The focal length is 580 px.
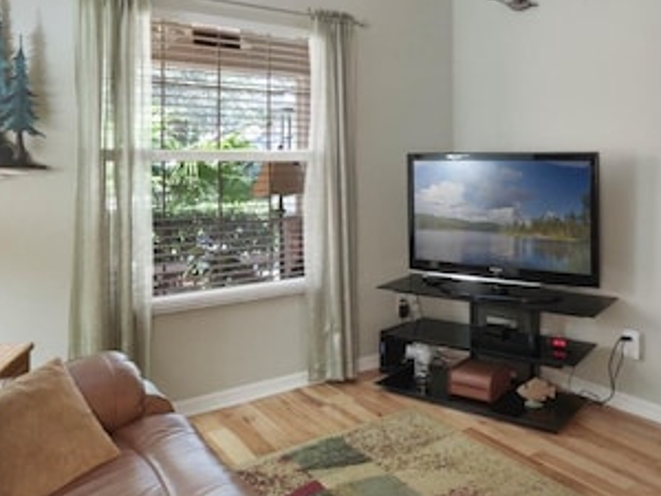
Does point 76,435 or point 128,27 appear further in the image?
point 128,27

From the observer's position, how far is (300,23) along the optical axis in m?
3.28

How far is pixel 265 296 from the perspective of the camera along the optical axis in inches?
136

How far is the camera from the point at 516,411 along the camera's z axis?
114 inches

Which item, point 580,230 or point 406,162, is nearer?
point 580,230

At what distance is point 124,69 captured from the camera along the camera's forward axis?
2.86m

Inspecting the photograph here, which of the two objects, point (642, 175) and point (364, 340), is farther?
point (364, 340)

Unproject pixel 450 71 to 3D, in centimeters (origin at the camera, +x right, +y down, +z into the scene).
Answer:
(83, -120, 374)

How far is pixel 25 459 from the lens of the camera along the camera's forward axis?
177 cm

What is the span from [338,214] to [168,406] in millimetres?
1547

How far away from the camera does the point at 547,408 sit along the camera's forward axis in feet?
9.49

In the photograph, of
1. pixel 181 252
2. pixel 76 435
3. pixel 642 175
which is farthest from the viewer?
pixel 181 252

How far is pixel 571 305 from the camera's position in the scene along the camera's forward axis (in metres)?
2.78

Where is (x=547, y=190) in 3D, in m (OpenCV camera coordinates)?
(1.14, -0.30, 2.85)

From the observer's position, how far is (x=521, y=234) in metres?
2.97

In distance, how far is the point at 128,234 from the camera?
2979 mm

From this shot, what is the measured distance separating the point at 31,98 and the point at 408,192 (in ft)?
6.33

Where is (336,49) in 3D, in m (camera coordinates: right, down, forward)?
(0.05, -1.17, 3.31)

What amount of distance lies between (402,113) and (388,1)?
28.1 inches

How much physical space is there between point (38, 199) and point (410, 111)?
2.07 meters

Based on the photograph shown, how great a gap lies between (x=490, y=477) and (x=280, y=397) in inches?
54.0

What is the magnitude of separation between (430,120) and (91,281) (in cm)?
214

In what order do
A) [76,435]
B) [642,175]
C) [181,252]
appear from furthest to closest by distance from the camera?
[181,252] > [642,175] > [76,435]
